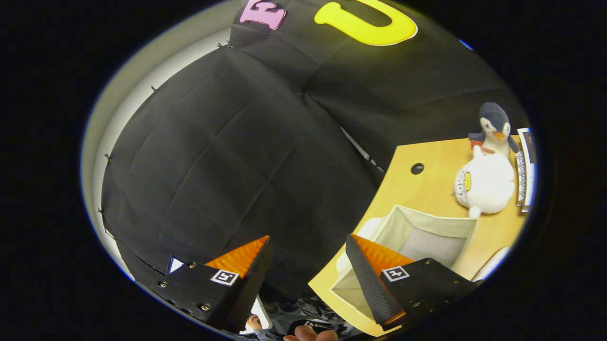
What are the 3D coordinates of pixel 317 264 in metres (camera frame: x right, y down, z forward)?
(0.061, 0.666, 0.874)

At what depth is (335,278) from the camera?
44.9 cm

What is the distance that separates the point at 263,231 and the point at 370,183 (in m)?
0.76

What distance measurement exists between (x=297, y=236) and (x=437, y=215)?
28.27 inches

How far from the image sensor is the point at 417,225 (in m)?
0.33

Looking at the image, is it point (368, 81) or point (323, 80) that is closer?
point (368, 81)

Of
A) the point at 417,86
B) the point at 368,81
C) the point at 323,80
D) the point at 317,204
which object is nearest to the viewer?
the point at 417,86

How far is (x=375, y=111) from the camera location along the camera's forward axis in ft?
2.05

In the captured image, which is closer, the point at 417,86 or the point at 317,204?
the point at 417,86

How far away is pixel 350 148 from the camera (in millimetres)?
933

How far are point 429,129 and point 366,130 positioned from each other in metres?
0.37

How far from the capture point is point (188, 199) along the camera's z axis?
0.63 meters

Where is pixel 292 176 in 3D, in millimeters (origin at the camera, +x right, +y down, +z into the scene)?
(-84, -2, 819)

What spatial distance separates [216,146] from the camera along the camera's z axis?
26.88 inches

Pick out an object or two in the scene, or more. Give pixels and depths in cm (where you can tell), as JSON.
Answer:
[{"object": "round white plush", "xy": [485, 185]}, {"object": "wooden table", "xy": [427, 190], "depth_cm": 43.6}, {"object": "penguin plush", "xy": [493, 124]}, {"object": "pale fabric storage box", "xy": [429, 222]}]

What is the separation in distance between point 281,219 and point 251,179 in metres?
0.29

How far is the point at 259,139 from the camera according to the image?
75.6 centimetres

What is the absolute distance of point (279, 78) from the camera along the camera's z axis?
29.75 inches
